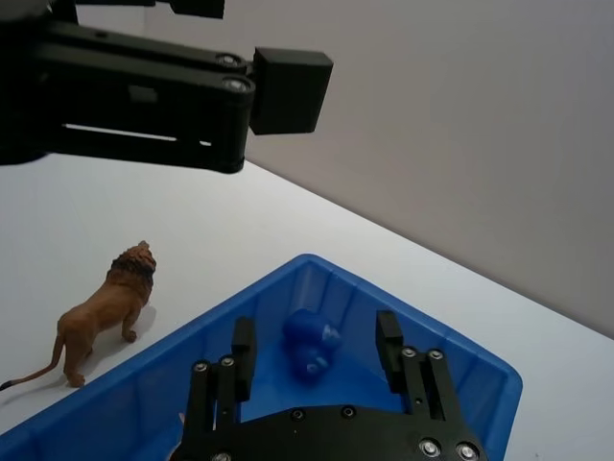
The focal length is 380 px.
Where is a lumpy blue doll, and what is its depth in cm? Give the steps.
Location: (309, 343)
Edge pixels: (306, 310), (321, 375)
Size in pixels = √((321 − 306)² + (375 − 310)²) = 67 px
Real size ≈ 5.0 cm
Distance from the camera = focal length × real size / size in pixels = 380 × 5.0 / 67 = 28.4 cm
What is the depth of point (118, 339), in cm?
29.8
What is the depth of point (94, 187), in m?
0.477
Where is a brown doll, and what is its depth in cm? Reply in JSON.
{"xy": [101, 309], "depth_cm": 25.6}
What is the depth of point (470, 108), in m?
0.430
